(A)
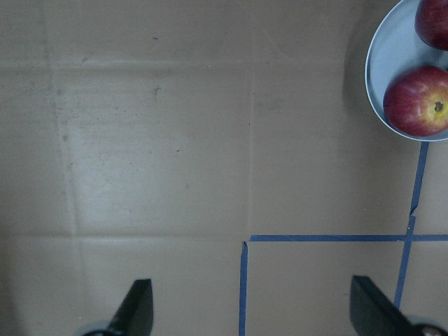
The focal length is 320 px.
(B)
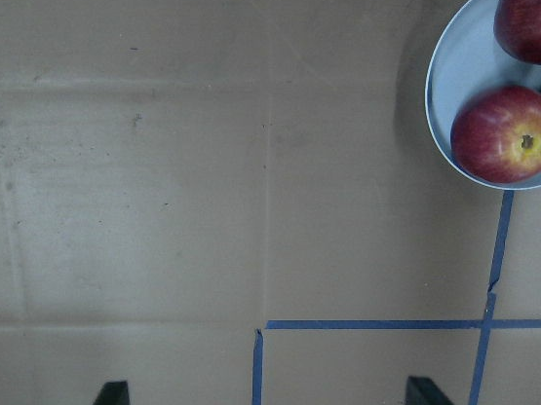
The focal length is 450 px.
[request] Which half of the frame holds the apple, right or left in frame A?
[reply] Right
